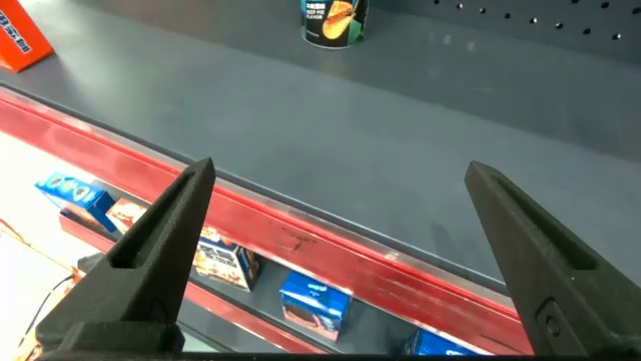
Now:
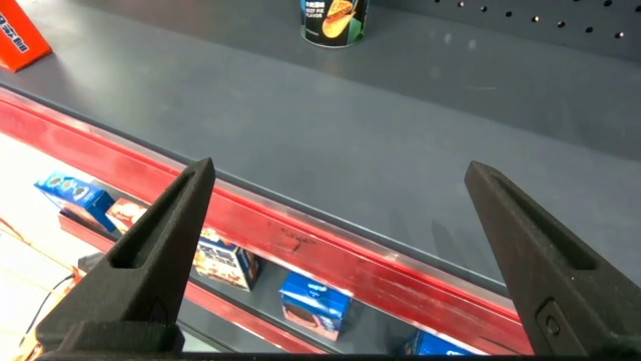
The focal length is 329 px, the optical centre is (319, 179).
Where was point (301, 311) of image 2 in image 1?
[302, 311]
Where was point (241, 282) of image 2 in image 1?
[242, 282]
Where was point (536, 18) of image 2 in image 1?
[534, 20]
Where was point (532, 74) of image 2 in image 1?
[530, 75]
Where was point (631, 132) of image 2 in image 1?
[628, 133]
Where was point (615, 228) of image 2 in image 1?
[612, 227]
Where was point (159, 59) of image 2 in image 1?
[161, 60]
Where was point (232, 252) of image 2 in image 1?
[233, 252]
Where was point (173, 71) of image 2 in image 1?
[175, 72]
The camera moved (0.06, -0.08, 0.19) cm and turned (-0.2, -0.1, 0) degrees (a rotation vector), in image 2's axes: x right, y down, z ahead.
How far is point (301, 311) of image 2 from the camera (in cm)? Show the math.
Same point in image 1: (302, 311)
Lens distortion: small
With the camera's turn undone = (302, 311) rotated by (0.2, 0.1, 0) degrees = (303, 310)
Parallax in x = 303 - 301 = 2 px, too small to triangulate
Depth ≈ 47.3 cm
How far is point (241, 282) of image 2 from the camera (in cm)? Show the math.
Same point in image 1: (242, 282)
Lens distortion: small
With the camera's turn undone = (242, 282) rotated by (0.2, 0.1, 0) degrees = (243, 281)
Parallax in x = 243 - 241 = 2 px, too small to triangulate
Depth ≈ 53.4 cm
